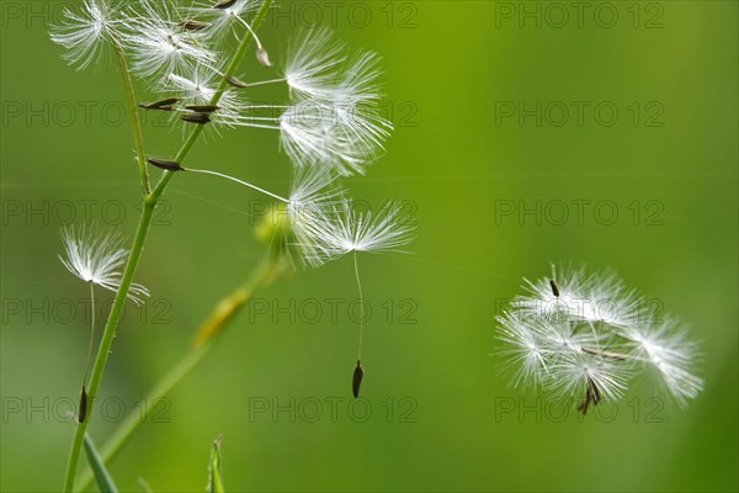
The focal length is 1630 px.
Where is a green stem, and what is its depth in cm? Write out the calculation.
Location: (109, 339)
Endpoints: (64, 489), (148, 201)
Apparent span = sqrt((148 - 64)**2 + (489 - 201)**2) = 300 px
True span ~ 3.0 cm
Distance = focal length * true span / apparent span = 1630 * 3.0 / 300 = 16.3 cm
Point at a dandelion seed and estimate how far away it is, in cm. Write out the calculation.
Location: (363, 229)
Endpoints: (317, 232), (413, 227)
Apparent span = sqrt((413 - 317)**2 + (232 - 227)**2) = 96 px
True span ~ 1.1 cm
Distance = focal length * true span / apparent span = 1630 * 1.1 / 96 = 18.7 cm
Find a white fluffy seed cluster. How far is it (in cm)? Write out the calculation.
Location: (595, 339)
Endpoints: (496, 317), (694, 361)
Apparent span = sqrt((694 - 496)**2 + (361 - 317)**2) = 203 px
True span ~ 2.4 cm
Distance = focal length * true span / apparent span = 1630 * 2.4 / 203 = 19.3 cm
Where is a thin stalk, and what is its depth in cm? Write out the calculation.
Location: (133, 117)
Endpoints: (116, 41), (148, 194)
Apparent span = sqrt((148 - 116)**2 + (194 - 41)**2) = 156 px
True span ~ 1.6 cm
Distance = focal length * true span / apparent span = 1630 * 1.6 / 156 = 16.7 cm
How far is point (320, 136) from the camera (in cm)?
17.6
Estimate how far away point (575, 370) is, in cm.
18.8
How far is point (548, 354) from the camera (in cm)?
19.0
